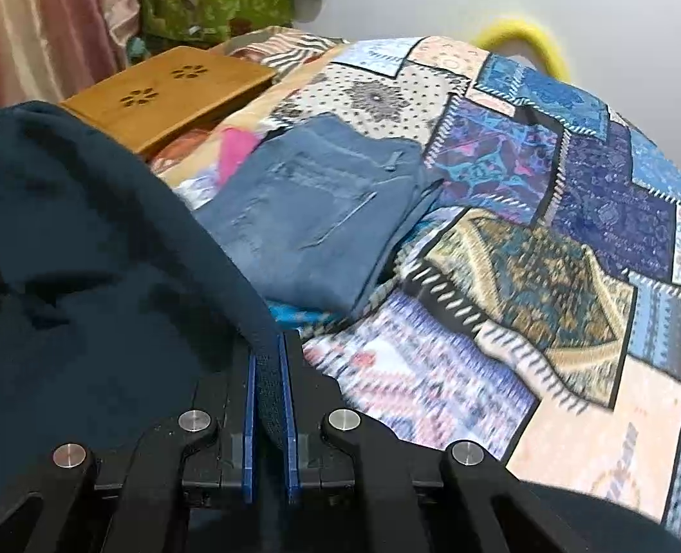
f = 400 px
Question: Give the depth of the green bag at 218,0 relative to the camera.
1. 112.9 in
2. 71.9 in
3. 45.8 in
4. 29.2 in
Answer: 3

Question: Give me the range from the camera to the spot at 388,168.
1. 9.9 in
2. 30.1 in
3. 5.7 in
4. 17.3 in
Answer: 4

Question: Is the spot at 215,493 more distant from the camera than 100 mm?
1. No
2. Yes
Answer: 1

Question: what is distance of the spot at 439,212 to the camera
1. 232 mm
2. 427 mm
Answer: 2

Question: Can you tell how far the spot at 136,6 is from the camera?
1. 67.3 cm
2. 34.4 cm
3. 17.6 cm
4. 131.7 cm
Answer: 4

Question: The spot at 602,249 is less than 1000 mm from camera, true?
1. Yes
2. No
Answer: 1

